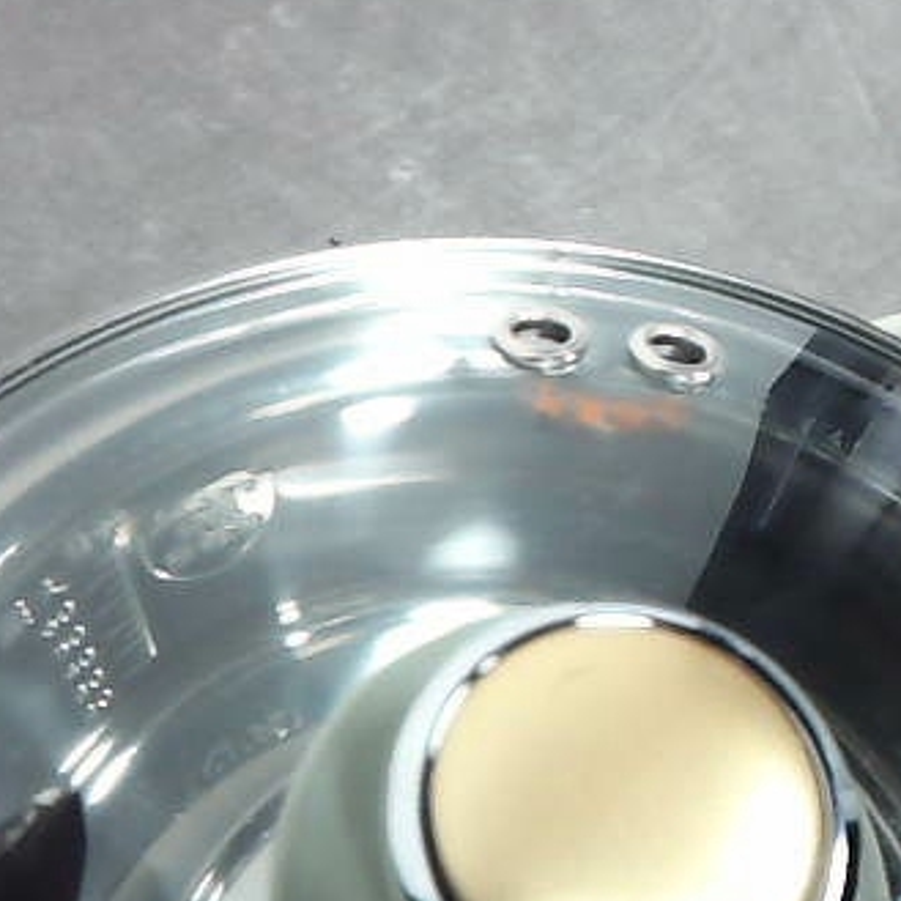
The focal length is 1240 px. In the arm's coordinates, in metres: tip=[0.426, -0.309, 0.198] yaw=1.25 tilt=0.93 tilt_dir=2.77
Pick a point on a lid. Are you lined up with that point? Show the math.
Lid: pixel (297, 549)
Going straight down, the gripper lands at: (506, 827)
Offset right in the picture: about -0.035 m
Offset up in the picture: about 0.079 m
Picture right, in the arm's axes = (cos(yaw), sin(yaw)) = (cos(1.25), sin(1.25)) = (0.315, 0.949)
Picture up, in the arm's axes = (-sin(yaw), cos(yaw)) = (-0.949, 0.315)
Move = offset right * picture right + offset up * picture up = -0.035 * (0.315, 0.949) + 0.079 * (-0.949, 0.315) = (-0.086, -0.008) m
New position = tip + move = (0.426, -0.309) + (-0.086, -0.008) = (0.340, -0.317) m
Length of the move = sqrt((-0.086)^2 + (-0.008)^2) = 0.086 m
Lined up (within 0.02 m)? 0.086 >= 0.02, so no
